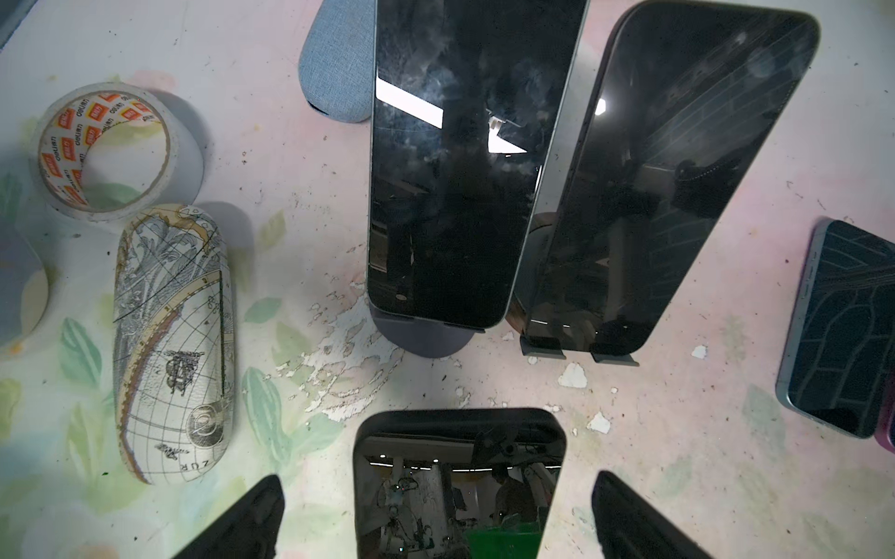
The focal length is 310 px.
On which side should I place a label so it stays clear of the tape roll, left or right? Right.
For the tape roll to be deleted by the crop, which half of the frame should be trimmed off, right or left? Left.
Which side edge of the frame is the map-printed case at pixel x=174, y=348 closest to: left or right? Left.
